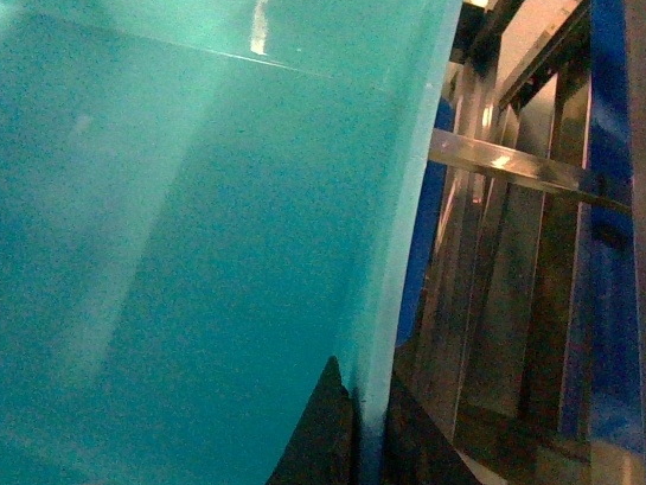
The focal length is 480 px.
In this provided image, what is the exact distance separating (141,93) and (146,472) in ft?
0.535

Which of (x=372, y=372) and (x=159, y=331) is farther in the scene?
(x=159, y=331)

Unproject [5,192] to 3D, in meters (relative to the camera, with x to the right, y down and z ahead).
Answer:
(-0.140, -0.022, 0.207)

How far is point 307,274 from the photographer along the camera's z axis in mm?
192

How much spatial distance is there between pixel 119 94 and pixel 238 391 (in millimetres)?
148

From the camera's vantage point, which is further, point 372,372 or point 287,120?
point 287,120

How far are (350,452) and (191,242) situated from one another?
0.140 metres

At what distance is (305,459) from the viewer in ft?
0.229

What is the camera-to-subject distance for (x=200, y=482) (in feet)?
0.532

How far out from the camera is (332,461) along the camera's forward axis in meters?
0.070

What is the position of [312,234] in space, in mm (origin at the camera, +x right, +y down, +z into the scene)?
(-4, -3, 199)

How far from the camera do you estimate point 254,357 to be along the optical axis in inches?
7.09

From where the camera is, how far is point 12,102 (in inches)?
8.73

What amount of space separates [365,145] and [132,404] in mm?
142

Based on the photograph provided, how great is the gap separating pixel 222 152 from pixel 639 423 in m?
0.248

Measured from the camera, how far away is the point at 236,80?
0.225 metres

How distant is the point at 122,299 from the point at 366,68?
140mm

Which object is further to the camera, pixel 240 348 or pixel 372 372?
pixel 240 348

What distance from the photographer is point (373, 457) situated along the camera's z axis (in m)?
0.076

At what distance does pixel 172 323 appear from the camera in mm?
187

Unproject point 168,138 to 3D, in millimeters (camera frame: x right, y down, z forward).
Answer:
(-69, -47, 215)
